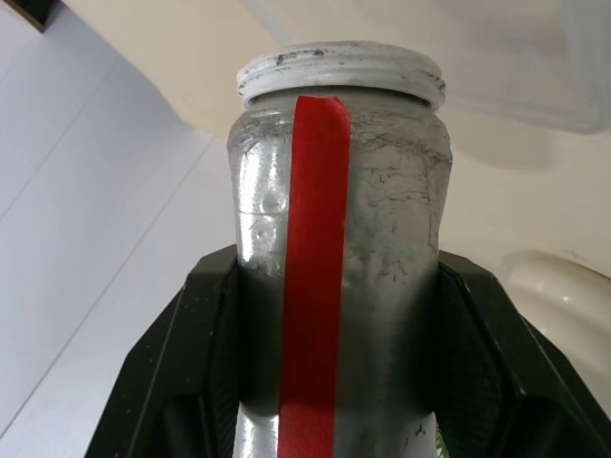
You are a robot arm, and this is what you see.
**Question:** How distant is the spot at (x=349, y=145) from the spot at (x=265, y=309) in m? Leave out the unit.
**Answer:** 0.032

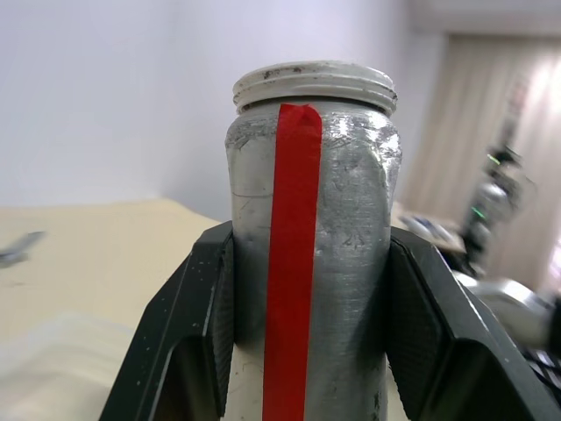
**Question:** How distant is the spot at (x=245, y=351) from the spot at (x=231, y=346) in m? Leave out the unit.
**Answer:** 0.003

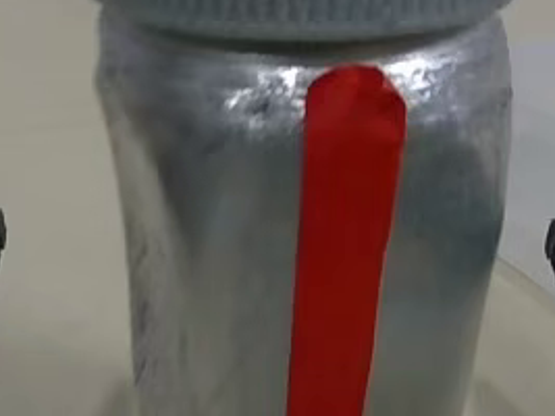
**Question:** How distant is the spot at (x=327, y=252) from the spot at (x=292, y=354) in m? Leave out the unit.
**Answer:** 0.012

